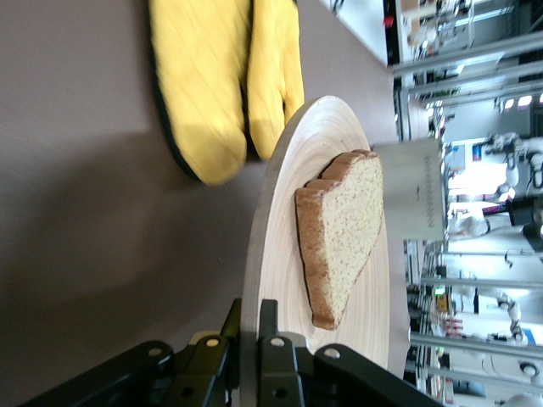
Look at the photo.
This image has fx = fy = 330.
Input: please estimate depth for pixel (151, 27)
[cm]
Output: Close to 23 centimetres.
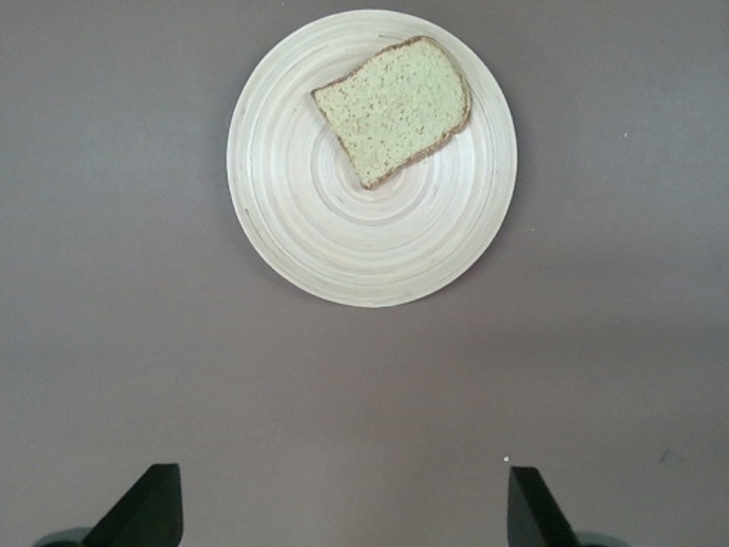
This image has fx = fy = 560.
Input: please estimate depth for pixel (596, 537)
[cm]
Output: Close to 65 centimetres.
